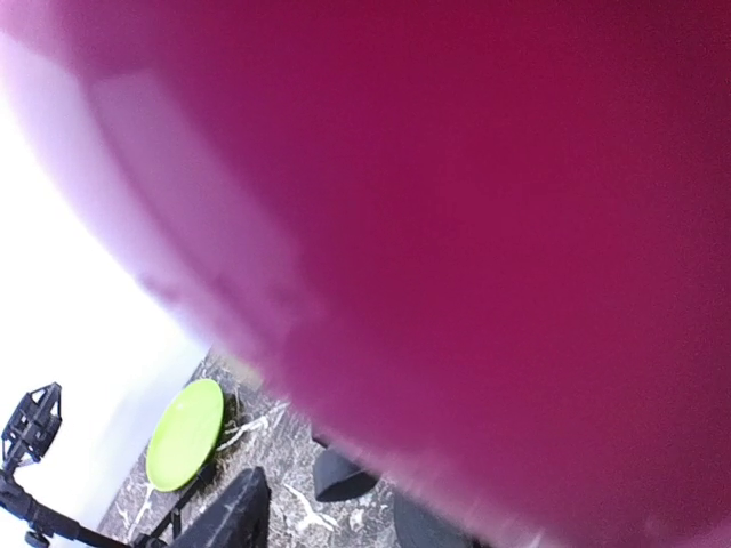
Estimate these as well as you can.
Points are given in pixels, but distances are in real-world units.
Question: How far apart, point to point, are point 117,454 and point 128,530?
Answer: 13.6 centimetres

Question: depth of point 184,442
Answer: 40.8 centimetres

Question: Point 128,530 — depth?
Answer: 36.2 centimetres

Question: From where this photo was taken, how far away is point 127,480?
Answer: 43.7 centimetres

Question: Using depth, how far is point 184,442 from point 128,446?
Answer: 16.4 centimetres

